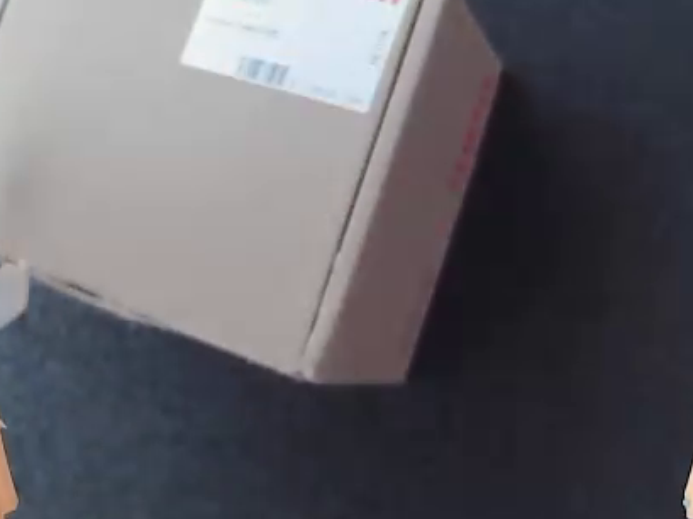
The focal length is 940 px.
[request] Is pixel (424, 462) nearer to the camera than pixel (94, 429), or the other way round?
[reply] pixel (424, 462)
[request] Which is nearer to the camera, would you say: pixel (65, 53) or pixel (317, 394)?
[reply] pixel (65, 53)
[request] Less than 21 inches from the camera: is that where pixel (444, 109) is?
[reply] Yes
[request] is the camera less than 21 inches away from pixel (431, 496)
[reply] Yes
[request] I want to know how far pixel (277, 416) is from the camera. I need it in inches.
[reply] 14.2
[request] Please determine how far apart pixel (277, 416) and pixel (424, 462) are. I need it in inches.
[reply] 2.4
